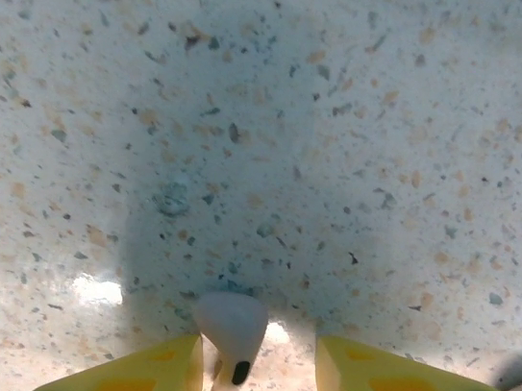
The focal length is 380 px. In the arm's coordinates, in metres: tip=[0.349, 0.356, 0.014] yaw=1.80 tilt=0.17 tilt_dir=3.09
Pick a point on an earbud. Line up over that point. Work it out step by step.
Earbud: at (232, 319)
Where the gripper would land: (259, 351)
Gap right in the image ≈ -0.006 m
Gap up in the image ≈ 0.016 m
Image right, in the arm's axes = (cos(yaw), sin(yaw)) = (cos(1.80), sin(1.80)) = (-0.227, 0.974)
Image up, in the arm's axes = (-sin(yaw), cos(yaw)) = (-0.974, -0.227)
Move = gap right × image right + gap up × image up = -0.006 × (-0.227, 0.974) + 0.016 × (-0.974, -0.227) = (-0.014, -0.009) m
Target = tip + move = (0.349, 0.356) + (-0.014, -0.009) = (0.335, 0.347) m
Length of the move = √((-0.014)² + (-0.009)²) = 0.017 m
Lined up already (within 0.02 m)? 0.017 < 0.02, so yes
